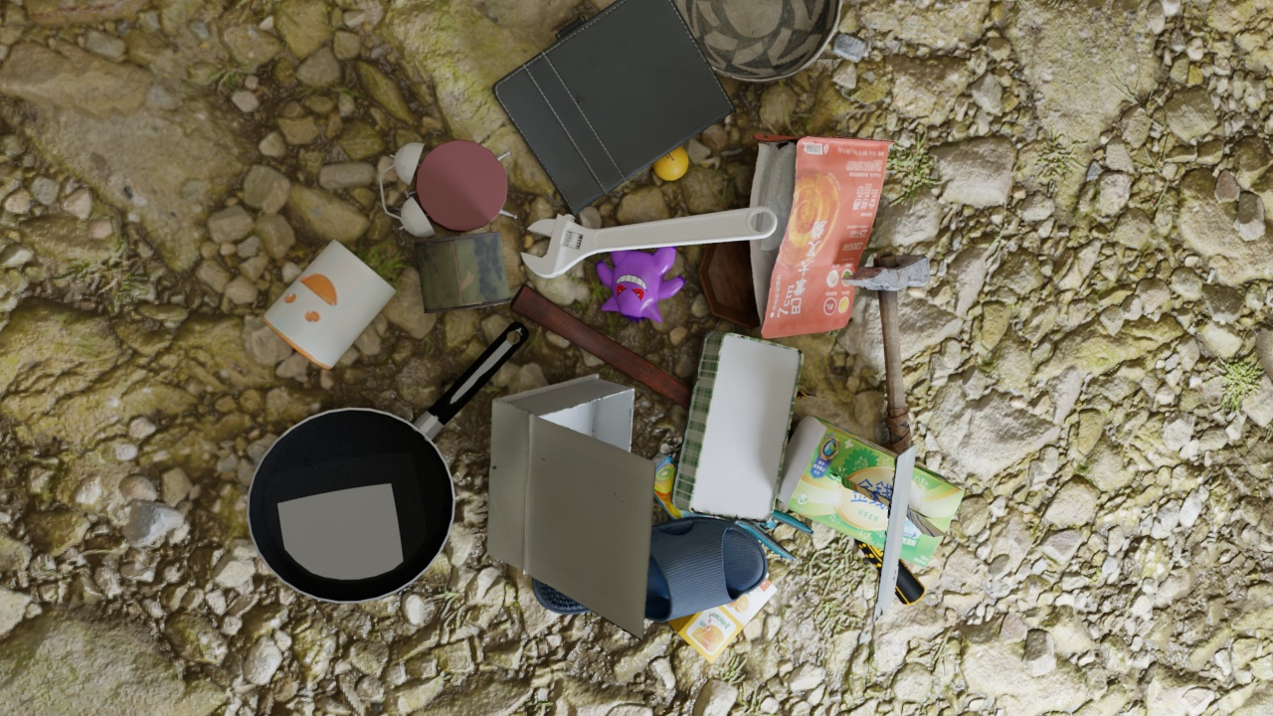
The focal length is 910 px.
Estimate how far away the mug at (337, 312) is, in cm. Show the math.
Edges: (364, 262), (292, 348)
Physical span parallel to the image plane ≈ 11.1 cm
Span in pixels = √((364 - 292)² + (348 - 262)²) = 112 px
Depth = focal length × physical span / span in pixels = 910 × 11.1 / 112 = 90.2 cm
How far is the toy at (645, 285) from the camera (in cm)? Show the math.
Edges: (600, 281), (685, 281)
Physical span parallel to the image plane ≈ 9.3 cm
Span in pixels = 685 - 600 = 85 px
Depth = focal length × physical span / span in pixels = 910 × 9.3 / 85 = 99.6 cm
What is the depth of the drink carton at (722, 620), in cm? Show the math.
Edges: (677, 633), (776, 589)
Physical span parallel to the image plane ≈ 12.7 cm
Span in pixels = √((776 - 677)² + (633 - 589)²) = 108 px
Depth = focal length × physical span / span in pixels = 910 × 12.7 / 108 = 107.0 cm
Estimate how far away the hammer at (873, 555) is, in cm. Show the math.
Edges: (797, 414), (914, 602)
Physical span parallel to the image plane ≈ 26.9 cm
Span in pixels = √((914 - 797)² + (602 - 414)²) = 221 px
Depth = focal length × physical span / span in pixels = 910 × 26.9 / 221 = 110.8 cm
